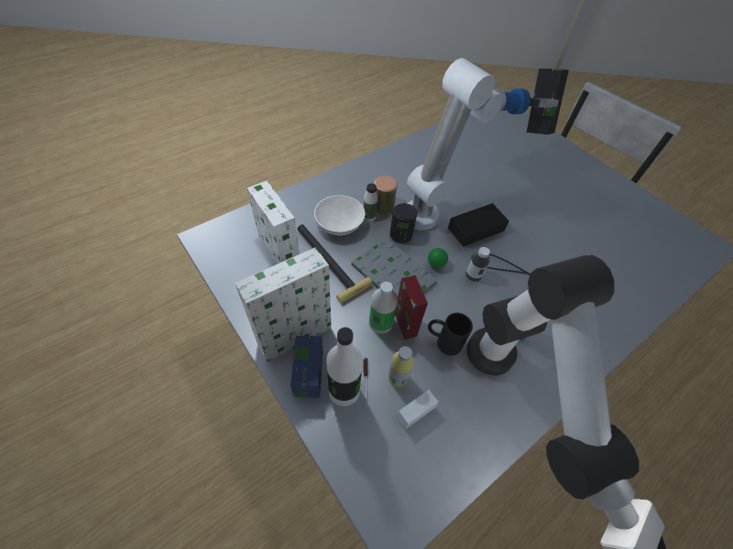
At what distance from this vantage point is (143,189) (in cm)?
244.5

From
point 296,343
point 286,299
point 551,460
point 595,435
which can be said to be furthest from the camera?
point 296,343

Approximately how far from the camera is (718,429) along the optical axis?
1770 millimetres

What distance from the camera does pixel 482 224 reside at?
4.239ft

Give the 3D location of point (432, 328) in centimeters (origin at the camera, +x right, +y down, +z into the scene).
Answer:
(18.2, 15.0, 112.0)

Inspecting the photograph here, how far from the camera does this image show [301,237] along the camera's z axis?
1.288 metres

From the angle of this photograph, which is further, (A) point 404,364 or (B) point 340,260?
(B) point 340,260

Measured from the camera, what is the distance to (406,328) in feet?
3.447

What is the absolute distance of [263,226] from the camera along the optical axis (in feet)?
3.769

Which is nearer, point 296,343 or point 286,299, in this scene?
point 286,299

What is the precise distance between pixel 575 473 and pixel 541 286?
310 millimetres

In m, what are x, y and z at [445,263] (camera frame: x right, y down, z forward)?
(0.236, -0.031, 1.215)

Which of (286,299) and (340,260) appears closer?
(286,299)

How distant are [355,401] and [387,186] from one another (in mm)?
664

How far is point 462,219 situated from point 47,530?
1.800 metres

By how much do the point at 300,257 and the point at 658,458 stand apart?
1.761 m

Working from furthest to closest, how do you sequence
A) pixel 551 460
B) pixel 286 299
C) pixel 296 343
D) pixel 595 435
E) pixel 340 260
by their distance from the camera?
pixel 340 260
pixel 296 343
pixel 286 299
pixel 551 460
pixel 595 435

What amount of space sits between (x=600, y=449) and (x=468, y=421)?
1.144 ft

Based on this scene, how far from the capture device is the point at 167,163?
2.593 meters

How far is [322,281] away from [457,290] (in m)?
0.467

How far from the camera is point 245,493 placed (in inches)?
60.51

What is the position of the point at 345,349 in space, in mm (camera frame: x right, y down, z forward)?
(-40, 145, 782)

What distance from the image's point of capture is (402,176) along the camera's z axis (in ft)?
4.863
